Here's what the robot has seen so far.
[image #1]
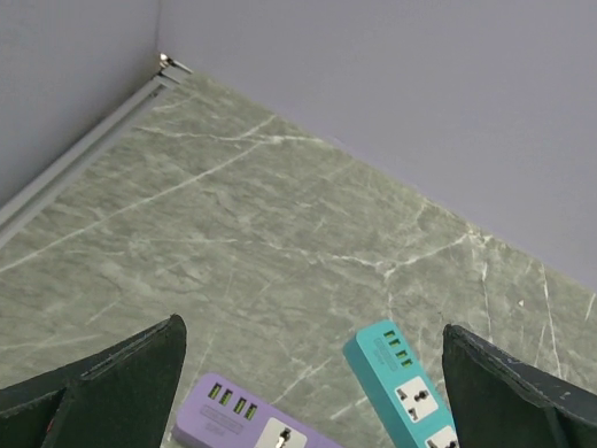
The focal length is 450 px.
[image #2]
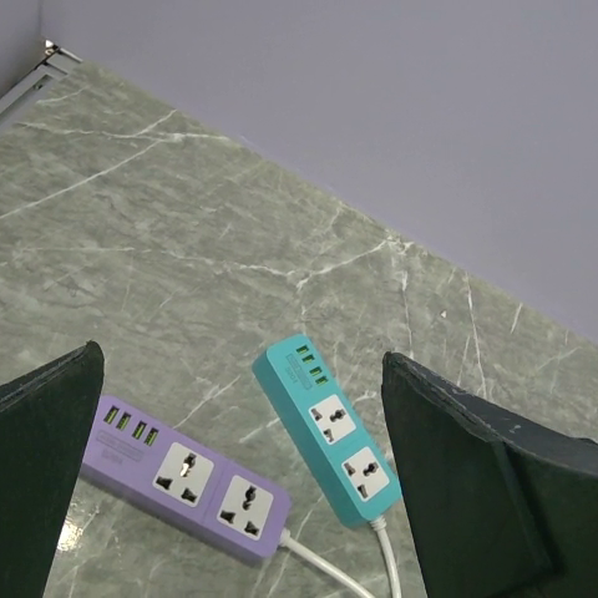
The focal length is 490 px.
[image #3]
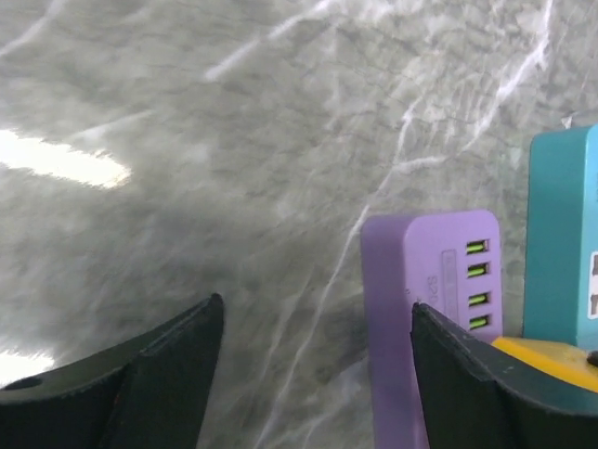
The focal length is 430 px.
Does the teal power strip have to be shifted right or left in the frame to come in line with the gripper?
left
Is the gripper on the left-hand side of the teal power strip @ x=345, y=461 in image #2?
yes
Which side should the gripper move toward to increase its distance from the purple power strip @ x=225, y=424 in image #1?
right
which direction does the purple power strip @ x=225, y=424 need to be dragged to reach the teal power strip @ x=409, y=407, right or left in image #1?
right
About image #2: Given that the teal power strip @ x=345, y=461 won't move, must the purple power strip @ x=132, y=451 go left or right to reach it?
right
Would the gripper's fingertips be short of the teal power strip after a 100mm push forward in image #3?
no
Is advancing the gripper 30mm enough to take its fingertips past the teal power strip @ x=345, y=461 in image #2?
no
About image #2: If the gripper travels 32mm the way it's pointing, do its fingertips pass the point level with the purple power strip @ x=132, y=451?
no
